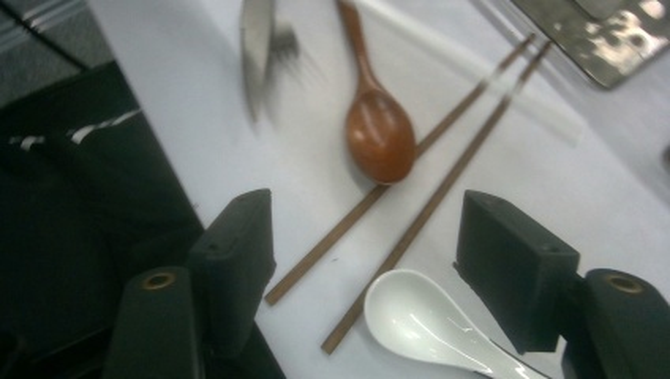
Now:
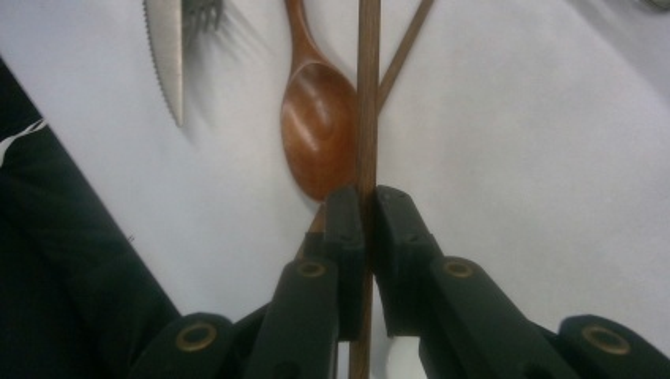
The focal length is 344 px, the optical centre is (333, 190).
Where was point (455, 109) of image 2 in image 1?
[462, 137]
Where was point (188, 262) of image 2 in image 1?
hidden
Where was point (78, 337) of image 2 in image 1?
[117, 298]
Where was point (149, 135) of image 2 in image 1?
[225, 129]
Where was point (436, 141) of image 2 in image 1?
[447, 157]
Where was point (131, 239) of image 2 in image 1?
[196, 206]
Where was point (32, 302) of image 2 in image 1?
[87, 259]
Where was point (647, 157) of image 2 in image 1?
[600, 184]
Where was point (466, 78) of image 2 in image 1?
[470, 116]
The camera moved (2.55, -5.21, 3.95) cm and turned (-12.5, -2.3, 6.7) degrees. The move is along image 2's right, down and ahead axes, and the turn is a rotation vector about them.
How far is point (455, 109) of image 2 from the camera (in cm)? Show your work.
Match in image 1: (462, 137)
Lens distortion: small
With the camera's turn undone = (462, 137) rotated by (12.5, 2.3, -6.7) degrees = (475, 37)
Shift in y = 37 − 109 = -72 px
Pixels from centre = 37 − 190 = -153 px
Depth = (focal length × move down − pixels from centre × move ahead) / shift = (344 × (-5.21) − (-153) × 3.95) / (-72) = (-1792.24 − (-604.35)) / (-72) = -1187.89 / (-72) = 16.5 cm
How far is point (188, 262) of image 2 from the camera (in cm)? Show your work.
Match in image 1: hidden, so can't triangulate
Depth ≈ 17.0 cm
